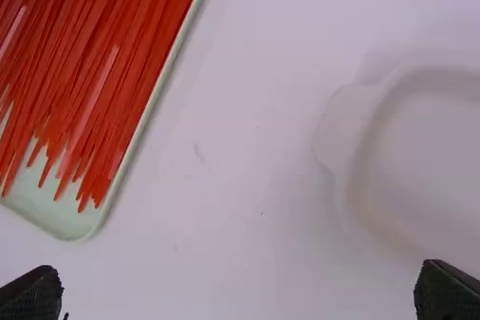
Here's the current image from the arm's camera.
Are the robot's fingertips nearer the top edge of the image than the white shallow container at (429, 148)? no
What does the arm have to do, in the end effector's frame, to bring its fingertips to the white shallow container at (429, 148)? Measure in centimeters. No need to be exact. right by 14; down by 5; forward by 18
